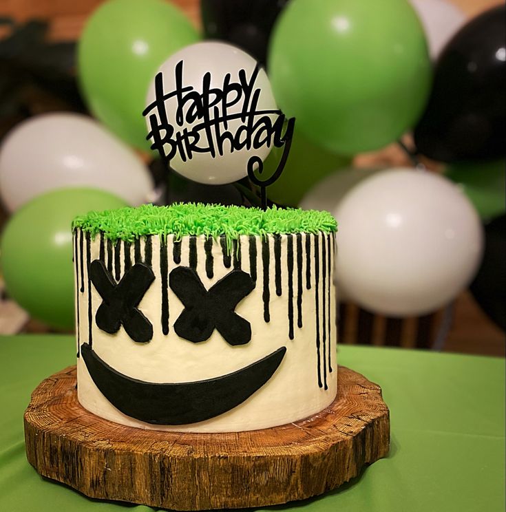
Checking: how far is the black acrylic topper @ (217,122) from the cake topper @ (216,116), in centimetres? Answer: 0.5 cm
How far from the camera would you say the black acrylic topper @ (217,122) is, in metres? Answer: 0.784 m
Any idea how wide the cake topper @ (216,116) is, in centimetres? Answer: 11.4 cm
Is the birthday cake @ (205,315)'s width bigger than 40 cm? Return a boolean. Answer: false
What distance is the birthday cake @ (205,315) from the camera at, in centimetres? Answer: 74.9 cm
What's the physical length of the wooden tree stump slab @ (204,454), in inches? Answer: 11.0 in
